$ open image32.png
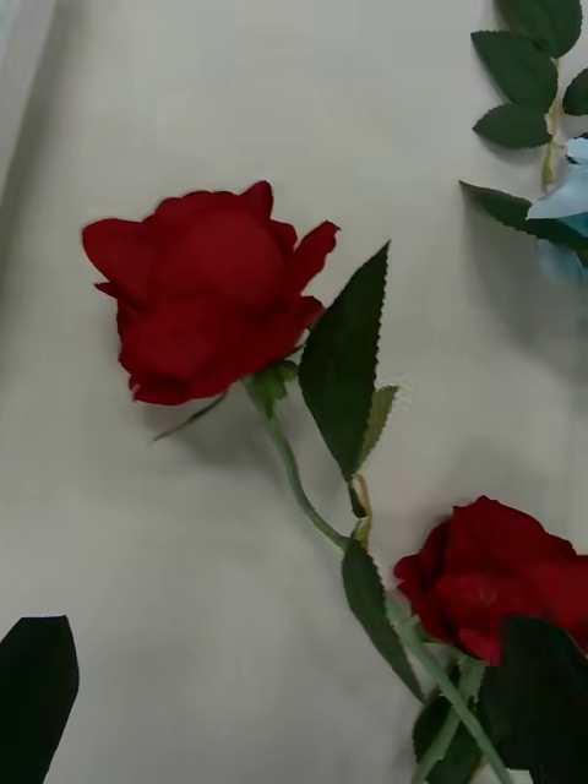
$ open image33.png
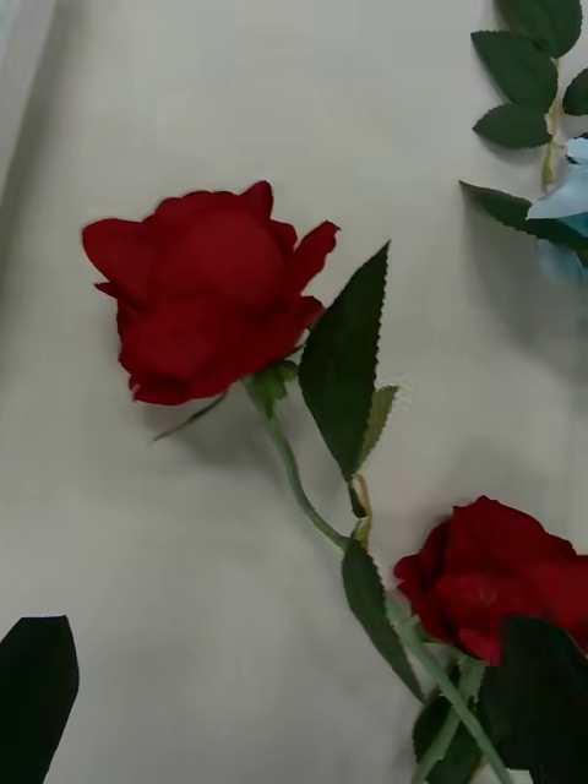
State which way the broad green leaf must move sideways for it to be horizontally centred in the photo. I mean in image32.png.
Left
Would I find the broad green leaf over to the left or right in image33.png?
Right
